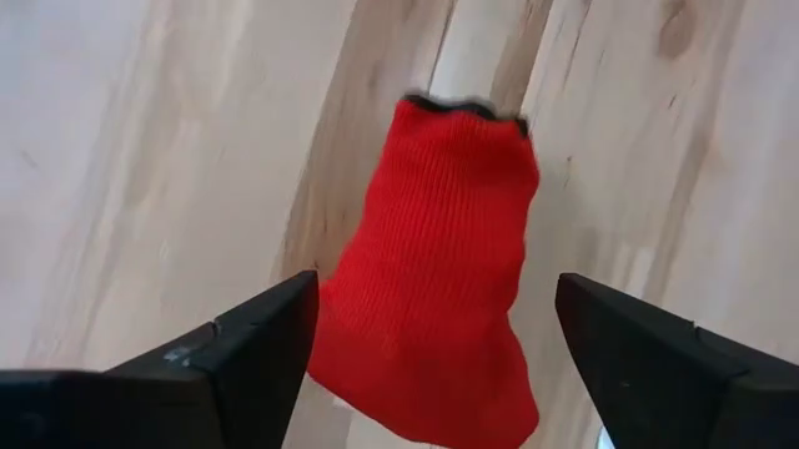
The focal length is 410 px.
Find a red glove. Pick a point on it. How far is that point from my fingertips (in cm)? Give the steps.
Where the fingertips would meet: pixel (439, 298), depth ~ 11.0 cm
Red glove: pixel (436, 261), depth ~ 13.0 cm
Ahead = object depth - fingertip depth = 13.0 - 11.0 = 2.0 cm
Right of the fingertips ~ 0.1 cm
Down from the fingertips ~ -0.8 cm
Distance = sqrt(ahead**2 + right**2 + down**2) = sqrt(2.0**2 + 0.1**2 + (-0.8)**2) = 2.2 cm
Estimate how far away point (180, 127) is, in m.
0.176
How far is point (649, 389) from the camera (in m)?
0.073
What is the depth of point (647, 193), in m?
0.202
